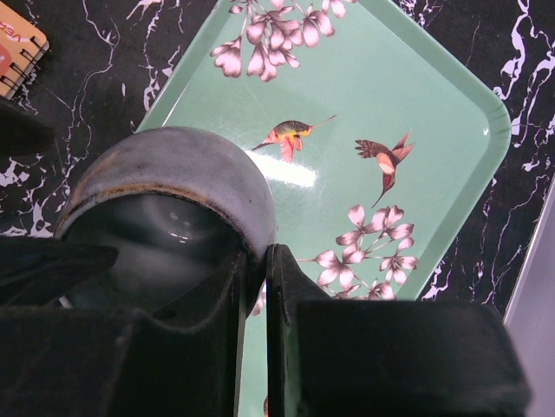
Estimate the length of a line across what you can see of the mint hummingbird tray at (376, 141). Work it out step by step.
Actual span: about 30.9 cm
Edges: (209, 16), (456, 232)
Span in the image = sqrt((456 - 209)^2 + (232 - 16)^2) = 328 px
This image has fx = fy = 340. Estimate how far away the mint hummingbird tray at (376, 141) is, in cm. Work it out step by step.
Distance = focal length * actual span / span in the image = 340 * 30.9 / 328 = 32.0 cm
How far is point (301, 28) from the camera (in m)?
0.30
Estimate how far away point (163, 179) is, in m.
0.12
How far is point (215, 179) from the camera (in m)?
0.13
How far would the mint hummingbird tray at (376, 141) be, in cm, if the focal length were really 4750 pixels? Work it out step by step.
Distance = focal length * actual span / span in the image = 4750 * 30.9 / 328 = 447.5 cm
